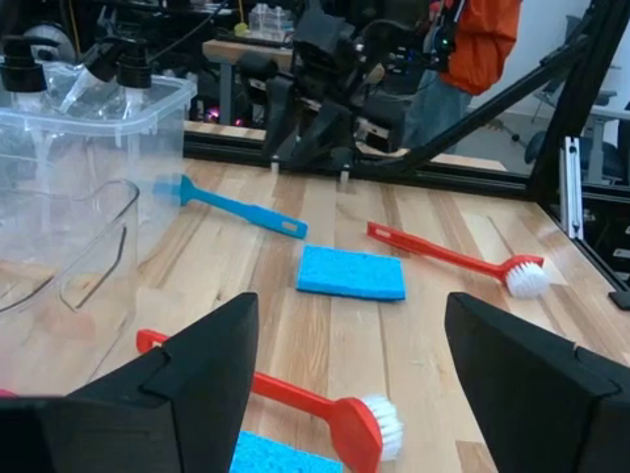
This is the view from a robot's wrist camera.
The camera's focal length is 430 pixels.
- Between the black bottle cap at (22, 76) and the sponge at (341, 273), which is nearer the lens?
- The black bottle cap, by the look of it.
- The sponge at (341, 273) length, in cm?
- About 10.0 centimeters, I think.
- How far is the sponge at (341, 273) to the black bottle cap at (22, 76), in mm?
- About 299 millimeters.
